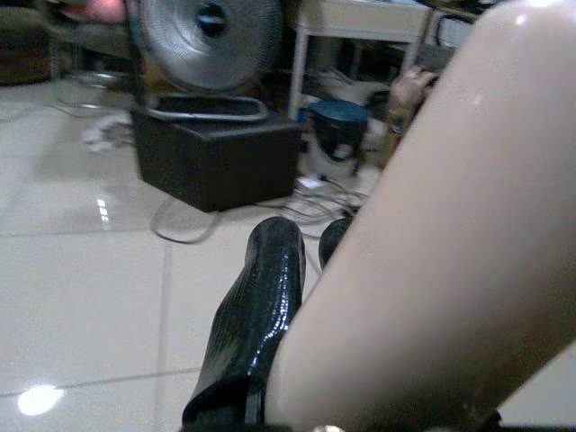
> Distance, the beige dustpan handle at (x=432, y=260) to the surface at (x=174, y=242)?
109.6 cm
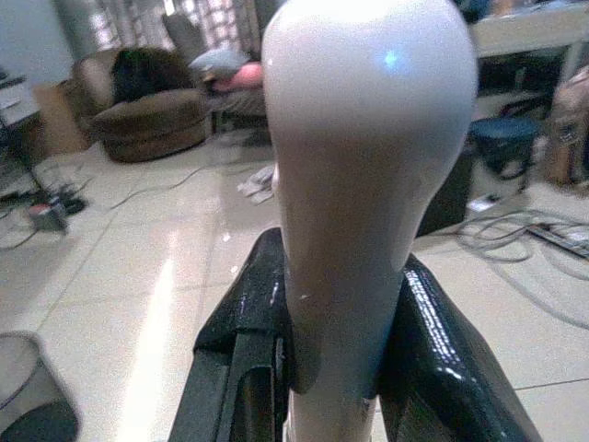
> Distance, the surface at (x=464, y=323) to the surface at (x=566, y=365)?
103.1 cm
